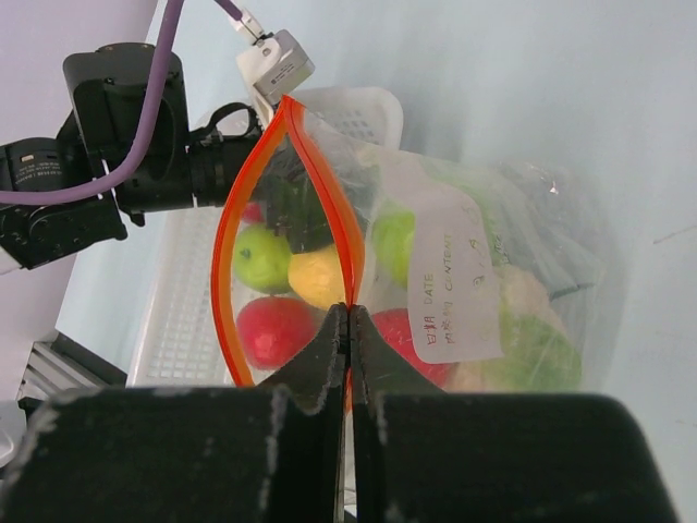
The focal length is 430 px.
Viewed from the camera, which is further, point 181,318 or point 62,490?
point 181,318

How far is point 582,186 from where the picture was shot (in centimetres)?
35.1

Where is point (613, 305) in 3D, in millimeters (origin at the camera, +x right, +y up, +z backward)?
(202, -37, -321)

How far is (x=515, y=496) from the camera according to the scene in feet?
0.10

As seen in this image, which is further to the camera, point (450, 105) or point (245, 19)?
point (450, 105)

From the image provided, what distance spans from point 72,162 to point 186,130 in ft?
0.28

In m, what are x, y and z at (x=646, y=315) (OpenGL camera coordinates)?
(0.219, -0.043, -0.309)

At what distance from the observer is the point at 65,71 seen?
0.858ft

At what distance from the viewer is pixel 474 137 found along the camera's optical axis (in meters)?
0.41

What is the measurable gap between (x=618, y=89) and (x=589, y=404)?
0.41 metres

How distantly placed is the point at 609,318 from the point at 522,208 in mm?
111

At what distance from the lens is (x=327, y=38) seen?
1.806 ft

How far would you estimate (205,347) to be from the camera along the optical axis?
1.622 ft

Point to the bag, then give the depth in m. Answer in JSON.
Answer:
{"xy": [523, 251], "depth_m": 0.350}

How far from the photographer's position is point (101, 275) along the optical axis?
2.349 ft

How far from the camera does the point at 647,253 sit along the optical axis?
317mm

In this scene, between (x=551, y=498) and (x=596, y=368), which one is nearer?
(x=551, y=498)

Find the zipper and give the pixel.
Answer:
[223,262]

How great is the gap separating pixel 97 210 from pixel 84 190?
2.7 centimetres
